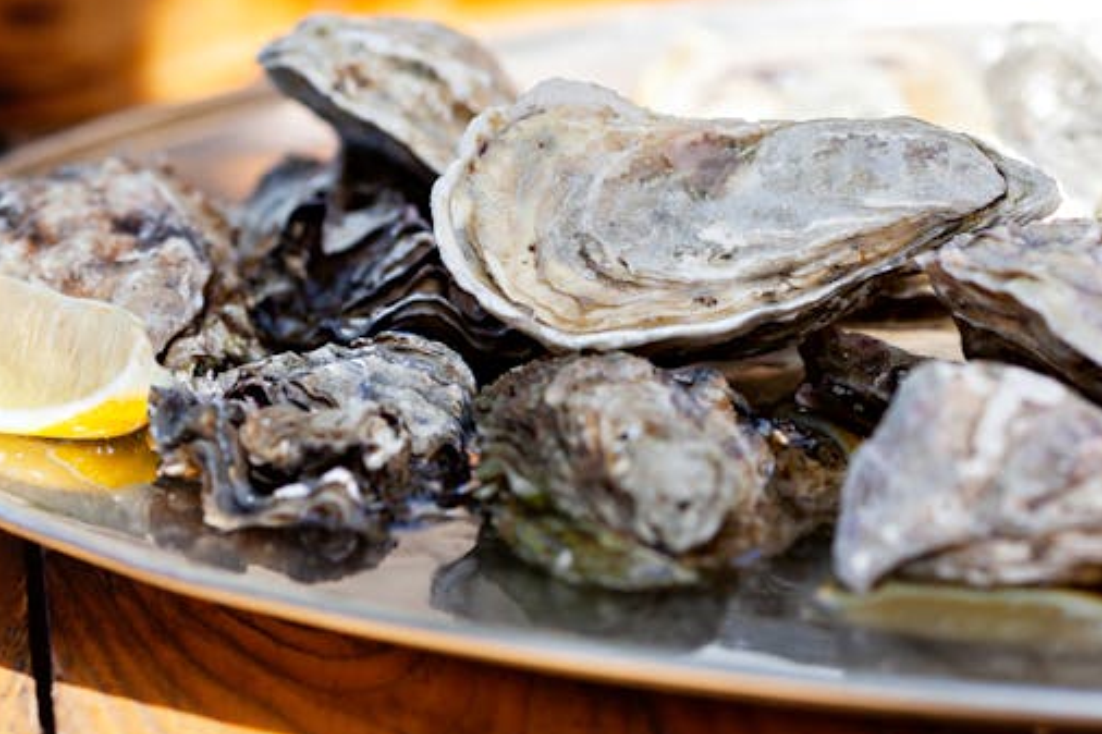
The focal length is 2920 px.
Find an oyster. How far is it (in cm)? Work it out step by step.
Location: (702, 216)
Endpoints: (436, 229), (1055, 199)
Size in pixels = √((1055 − 436)² + (229 − 199)²) = 620 px
Physical size ≈ 12.2 cm
Depth = focal length × physical size ÷ size in pixels = 2920 × 12.2 ÷ 620 = 57.5 cm
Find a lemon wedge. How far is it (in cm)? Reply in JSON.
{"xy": [14, 356], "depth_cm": 59.1}
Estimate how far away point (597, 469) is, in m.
0.525
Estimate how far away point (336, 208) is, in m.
0.646
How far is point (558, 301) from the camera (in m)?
0.570
